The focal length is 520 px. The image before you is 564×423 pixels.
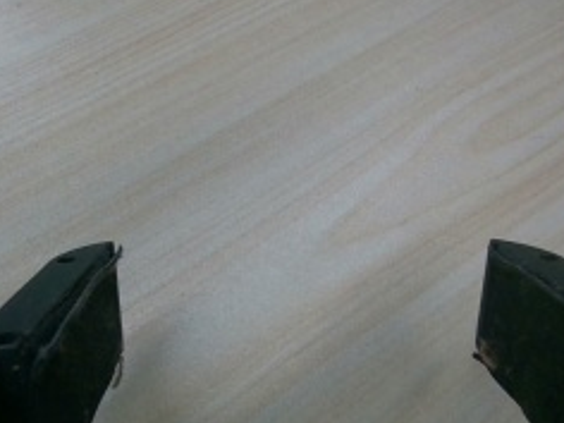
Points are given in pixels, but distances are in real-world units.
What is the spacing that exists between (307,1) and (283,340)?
0.11 metres

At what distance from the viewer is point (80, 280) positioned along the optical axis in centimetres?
7.8

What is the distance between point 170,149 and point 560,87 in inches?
4.57

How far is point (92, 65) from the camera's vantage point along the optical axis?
0.15 metres

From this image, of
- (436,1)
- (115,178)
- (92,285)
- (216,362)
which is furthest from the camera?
(436,1)

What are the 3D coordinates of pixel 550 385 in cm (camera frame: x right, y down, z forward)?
(3.9, 2.5, 7.6)

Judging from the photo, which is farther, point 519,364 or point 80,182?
point 80,182

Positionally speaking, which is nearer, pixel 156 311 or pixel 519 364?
pixel 519 364

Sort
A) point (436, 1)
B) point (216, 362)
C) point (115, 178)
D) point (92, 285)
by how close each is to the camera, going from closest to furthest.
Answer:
point (92, 285), point (216, 362), point (115, 178), point (436, 1)

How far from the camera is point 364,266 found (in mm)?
127

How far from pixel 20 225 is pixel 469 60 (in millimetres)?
135

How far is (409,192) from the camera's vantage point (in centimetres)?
13.8

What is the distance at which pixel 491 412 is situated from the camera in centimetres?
11.3

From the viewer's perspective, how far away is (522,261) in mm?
84

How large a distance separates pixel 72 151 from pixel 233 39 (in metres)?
0.06

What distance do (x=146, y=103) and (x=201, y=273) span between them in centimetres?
5.3

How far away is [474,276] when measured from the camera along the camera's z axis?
12.8 cm

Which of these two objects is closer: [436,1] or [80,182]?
[80,182]

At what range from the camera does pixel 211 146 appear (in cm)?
14.0

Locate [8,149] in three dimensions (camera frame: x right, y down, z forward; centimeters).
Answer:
(-7.2, -1.6, 13.5)

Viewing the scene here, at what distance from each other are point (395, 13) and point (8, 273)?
13.6 cm

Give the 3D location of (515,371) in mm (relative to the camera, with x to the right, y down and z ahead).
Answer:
(38, 26, 84)

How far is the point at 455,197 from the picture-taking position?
5.43 inches
